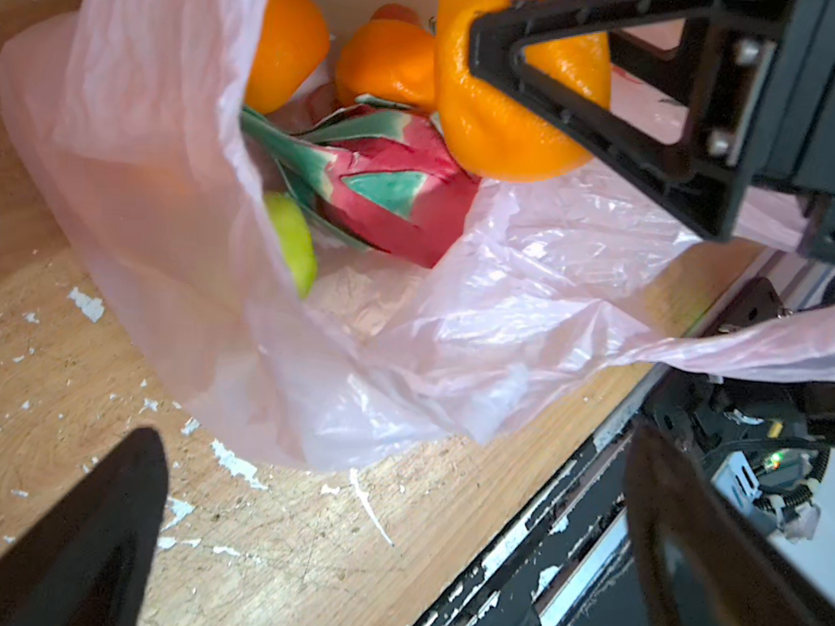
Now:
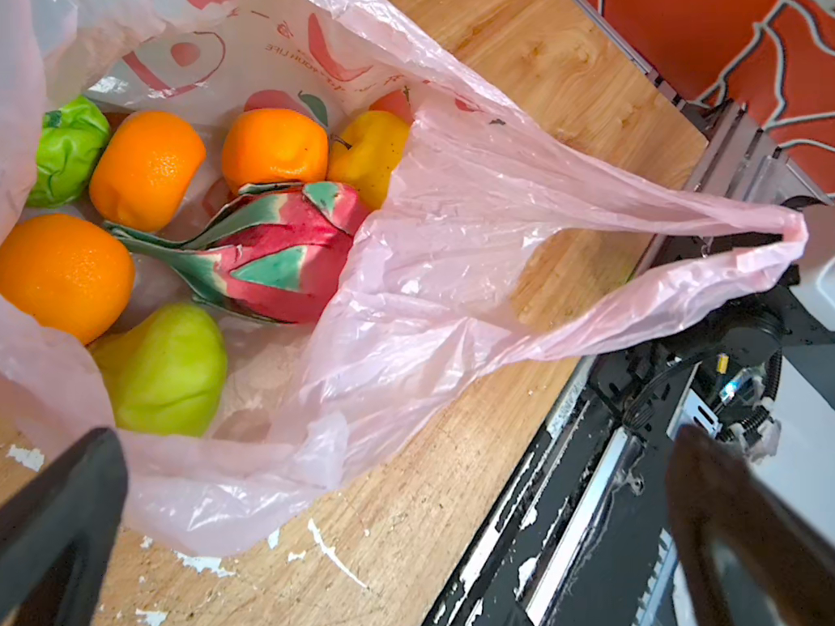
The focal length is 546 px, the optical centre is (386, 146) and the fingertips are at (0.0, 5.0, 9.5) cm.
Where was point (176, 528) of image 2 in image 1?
[305, 425]
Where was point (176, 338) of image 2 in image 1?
[280, 227]
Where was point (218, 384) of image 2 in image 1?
[307, 287]
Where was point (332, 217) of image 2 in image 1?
[452, 154]
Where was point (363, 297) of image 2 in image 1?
[492, 244]
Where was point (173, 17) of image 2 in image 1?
out of view
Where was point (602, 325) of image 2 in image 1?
[765, 350]
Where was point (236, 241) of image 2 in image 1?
[353, 148]
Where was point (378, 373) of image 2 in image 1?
[497, 329]
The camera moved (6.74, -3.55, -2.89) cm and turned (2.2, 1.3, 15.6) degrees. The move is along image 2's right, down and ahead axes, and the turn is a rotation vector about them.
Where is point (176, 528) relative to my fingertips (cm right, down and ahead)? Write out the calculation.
In image 1: (305, 425)
Lens distortion: small
Without the rotation = (305, 425) rotated by (-2.2, -1.3, -15.6) degrees = (373, 466)
Disparity in x = 373 - 176 = 197 px
Pixels from centre = 373 - 386 = -13 px
Depth = (focal length × move right - pixels from centre × move ahead) / disparity = (546 × 6.74 - (-13) × (-2.89)) / 197 = (3680.04 - 37.57) / 197 = 3642.47 / 197 = 18.5 cm
Right of the camera ≈ -7.2 cm
Down from the camera ≈ 12.2 cm
Offset = (right, down, depth) - fingertips = (-7.2, 12.2, 18.5) - (0.0, 5.0, 9.5) = (-7.2, 7.2, 9.0) cm
Between the fingers? no
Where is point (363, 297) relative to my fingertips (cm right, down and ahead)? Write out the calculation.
In image 1: (492, 244)
Lens distortion: small
Without the rotation = (492, 244) rotated by (-2.2, -1.3, -15.6) degrees = (505, 234)
Disparity in x = 505 - 363 = 142 px
Pixels from centre = 505 - 386 = 119 px
Depth = (focal length × move right - pixels from centre × move ahead) / disparity = (546 × 6.74 - 119 × (-2.89)) / 142 = (3680.04 - (-343.91)) / 142 = 4023.95 / 142 = 28.3 cm
Right of the camera ≈ -1.2 cm
Down from the camera ≈ 7.3 cm
Offset = (right, down, depth) - fingertips = (-1.2, 7.3, 28.3) - (0.0, 5.0, 9.5) = (-1.2, 2.3, 18.8) cm
Between the fingers? no
